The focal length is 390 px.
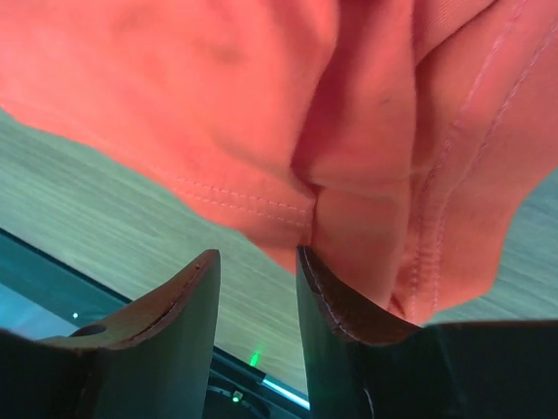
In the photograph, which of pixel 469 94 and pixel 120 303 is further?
pixel 120 303

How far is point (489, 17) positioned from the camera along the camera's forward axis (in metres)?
0.092

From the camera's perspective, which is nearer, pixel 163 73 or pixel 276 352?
pixel 163 73

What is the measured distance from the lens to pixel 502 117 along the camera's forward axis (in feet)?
0.339

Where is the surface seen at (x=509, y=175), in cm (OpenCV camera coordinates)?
(6.8, -1.0, 11.4)

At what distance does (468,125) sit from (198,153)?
8.8 cm

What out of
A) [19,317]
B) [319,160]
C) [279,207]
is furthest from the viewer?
[19,317]

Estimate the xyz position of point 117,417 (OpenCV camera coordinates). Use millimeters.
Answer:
(-24, 31, 57)

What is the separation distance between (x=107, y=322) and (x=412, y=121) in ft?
0.302

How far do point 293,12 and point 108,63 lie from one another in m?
0.069

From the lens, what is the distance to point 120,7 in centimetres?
9.9

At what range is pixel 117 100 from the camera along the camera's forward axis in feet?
0.443

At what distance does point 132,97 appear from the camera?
0.131 m

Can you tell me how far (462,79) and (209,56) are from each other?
0.222ft

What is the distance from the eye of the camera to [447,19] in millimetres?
94

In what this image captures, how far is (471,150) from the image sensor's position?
112mm

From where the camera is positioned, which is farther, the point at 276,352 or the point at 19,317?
the point at 19,317

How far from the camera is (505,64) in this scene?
3.83 inches

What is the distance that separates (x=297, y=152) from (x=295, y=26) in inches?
1.52

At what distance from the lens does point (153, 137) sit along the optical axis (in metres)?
0.140

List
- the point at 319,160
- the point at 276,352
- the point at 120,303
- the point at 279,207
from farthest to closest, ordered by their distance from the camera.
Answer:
1. the point at 120,303
2. the point at 276,352
3. the point at 279,207
4. the point at 319,160

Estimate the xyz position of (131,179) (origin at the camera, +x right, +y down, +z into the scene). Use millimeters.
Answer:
(-78, -16, 200)
